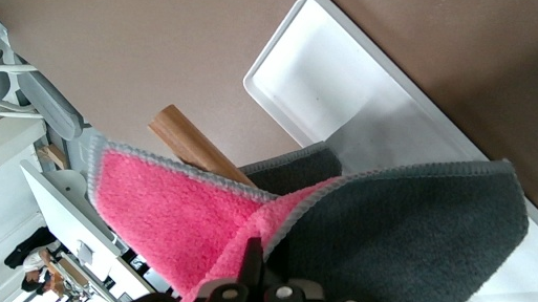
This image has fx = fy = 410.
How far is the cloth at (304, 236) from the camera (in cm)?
17.7
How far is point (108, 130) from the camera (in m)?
0.558
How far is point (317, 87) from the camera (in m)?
0.246
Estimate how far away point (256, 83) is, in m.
0.282
